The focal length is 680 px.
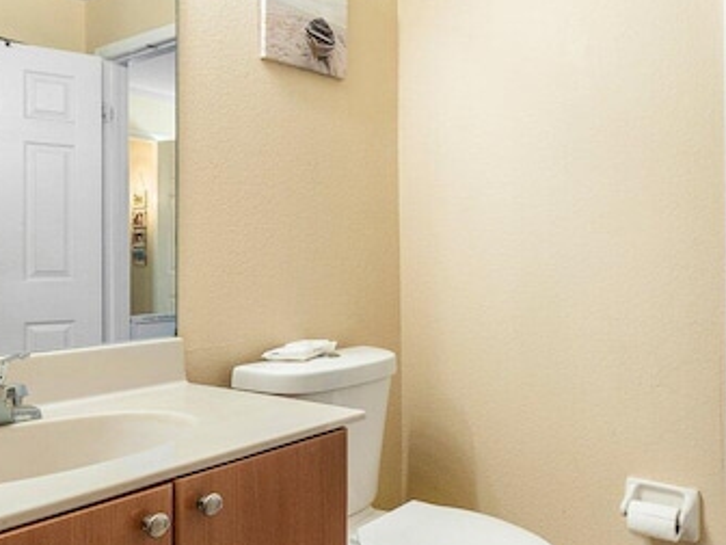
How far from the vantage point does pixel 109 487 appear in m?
0.90

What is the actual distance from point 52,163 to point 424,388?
1.20 m

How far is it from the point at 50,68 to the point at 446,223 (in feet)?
3.60

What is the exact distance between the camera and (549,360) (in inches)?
73.2

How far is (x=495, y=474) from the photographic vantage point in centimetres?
198

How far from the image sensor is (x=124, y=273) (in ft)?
5.17

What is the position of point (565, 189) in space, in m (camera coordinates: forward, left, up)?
(1.81, -0.56, 0.23)

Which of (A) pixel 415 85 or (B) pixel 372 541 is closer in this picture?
(B) pixel 372 541

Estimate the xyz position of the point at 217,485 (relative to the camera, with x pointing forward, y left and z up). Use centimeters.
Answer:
(100, 20, -30)

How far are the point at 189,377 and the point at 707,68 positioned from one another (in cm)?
145

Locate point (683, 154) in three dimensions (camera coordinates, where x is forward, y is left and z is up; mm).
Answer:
(1596, -807, 297)

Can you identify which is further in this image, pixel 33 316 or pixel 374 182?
pixel 374 182

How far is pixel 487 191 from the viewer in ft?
6.49

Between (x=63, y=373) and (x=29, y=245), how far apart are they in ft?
0.85

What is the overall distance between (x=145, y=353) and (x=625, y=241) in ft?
3.92

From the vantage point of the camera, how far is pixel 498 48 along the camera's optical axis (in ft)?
6.38

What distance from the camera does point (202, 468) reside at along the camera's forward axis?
3.27 ft

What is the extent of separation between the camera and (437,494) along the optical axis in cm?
211

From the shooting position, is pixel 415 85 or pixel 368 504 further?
pixel 415 85

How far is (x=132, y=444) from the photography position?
4.34 feet

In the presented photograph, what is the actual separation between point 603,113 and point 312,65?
2.64ft

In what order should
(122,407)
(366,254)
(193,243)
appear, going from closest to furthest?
(122,407)
(193,243)
(366,254)

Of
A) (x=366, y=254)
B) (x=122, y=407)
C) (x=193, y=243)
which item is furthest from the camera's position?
(x=366, y=254)
